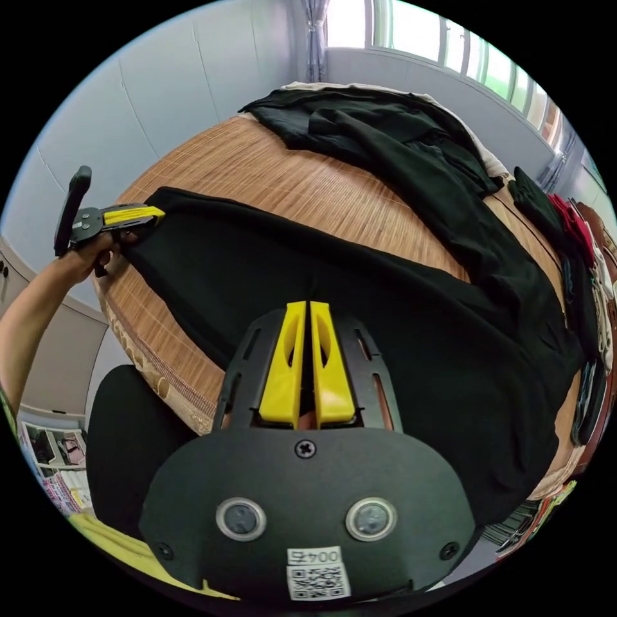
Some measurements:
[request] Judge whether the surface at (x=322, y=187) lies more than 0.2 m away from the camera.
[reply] yes
